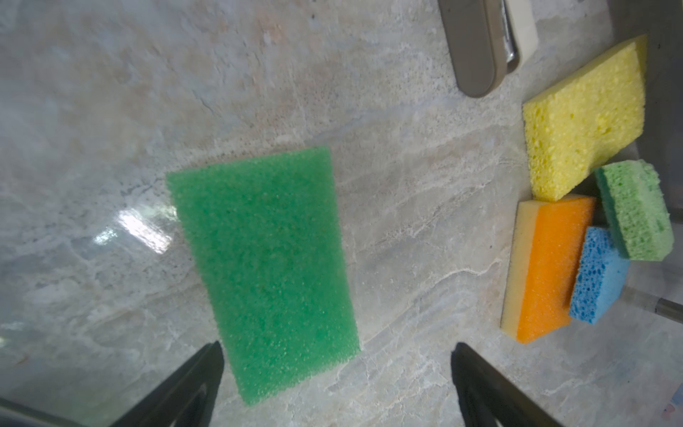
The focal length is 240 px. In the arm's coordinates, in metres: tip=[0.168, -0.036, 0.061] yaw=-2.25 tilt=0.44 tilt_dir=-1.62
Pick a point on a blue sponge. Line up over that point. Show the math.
Blue sponge: pixel (601, 278)
Spot straight below the gripper: (310, 309)
Gap right in the picture ≈ 0.237 m
Gap up in the picture ≈ -0.015 m (as if seen from straight overhead; perspective puts the point's pixel above the landing spot)
Picture right, in the arm's axes = (cos(yaw), sin(yaw)) = (cos(-2.25), sin(-2.25)) = (-0.628, -0.778)
Picture up, in the arm's axes = (-sin(yaw), cos(yaw)) = (0.778, -0.628)
Move = gap right * picture right + gap up * picture up = 0.237 * (-0.628, -0.778) + (-0.015) * (0.778, -0.628) = (-0.161, -0.175) m
Goal = tip + move = (0.168, -0.036) + (-0.161, -0.175) = (0.007, -0.211) m
Length of the move = sqrt((-0.161)^2 + (-0.175)^2) = 0.238 m
Already lined up (within 0.02 m)? 0.238 >= 0.02, so no
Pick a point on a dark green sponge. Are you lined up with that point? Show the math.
Dark green sponge: pixel (257, 208)
Spot straight below the gripper: (310, 309)
Gap right in the picture ≈ -0.023 m
Gap up in the picture ≈ 0.052 m
Picture right, in the arm's axes = (cos(yaw), sin(yaw)) = (cos(-2.25), sin(-2.25)) = (-0.628, -0.778)
Picture up, in the arm's axes = (-sin(yaw), cos(yaw)) = (0.778, -0.628)
Move = gap right * picture right + gap up * picture up = -0.023 * (-0.628, -0.778) + 0.052 * (0.778, -0.628) = (0.055, -0.015) m
Goal = tip + move = (0.168, -0.036) + (0.055, -0.015) = (0.223, -0.051) m
Length of the move = sqrt(0.055^2 + (-0.015)^2) = 0.057 m
Lined up (within 0.02 m)? 0.057 >= 0.02, so no
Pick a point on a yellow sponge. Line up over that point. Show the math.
Yellow sponge: pixel (584, 119)
Spot straight below the gripper: (310, 309)
Gap right in the picture ≈ 0.214 m
Gap up in the picture ≈ 0.100 m
Picture right, in the arm's axes = (cos(yaw), sin(yaw)) = (cos(-2.25), sin(-2.25)) = (-0.628, -0.778)
Picture up, in the arm's axes = (-sin(yaw), cos(yaw)) = (0.778, -0.628)
Move = gap right * picture right + gap up * picture up = 0.214 * (-0.628, -0.778) + 0.100 * (0.778, -0.628) = (-0.057, -0.229) m
Goal = tip + move = (0.168, -0.036) + (-0.057, -0.229) = (0.111, -0.265) m
Length of the move = sqrt((-0.057)^2 + (-0.229)^2) = 0.236 m
Already lined up (within 0.02 m)? 0.236 >= 0.02, so no
